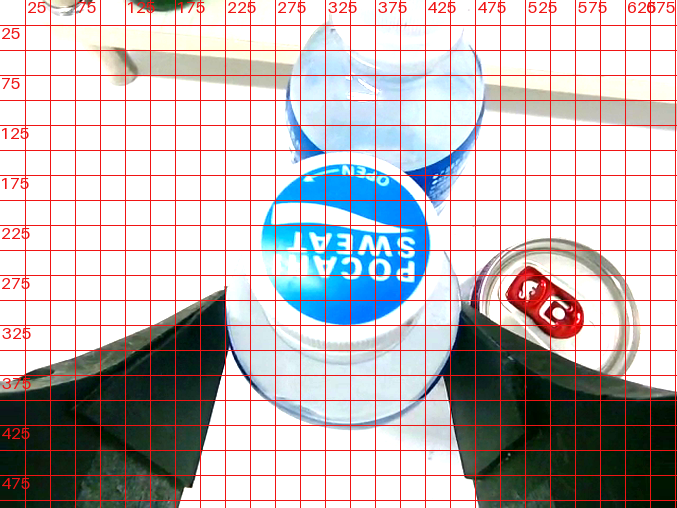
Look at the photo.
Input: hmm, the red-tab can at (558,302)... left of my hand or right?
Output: right
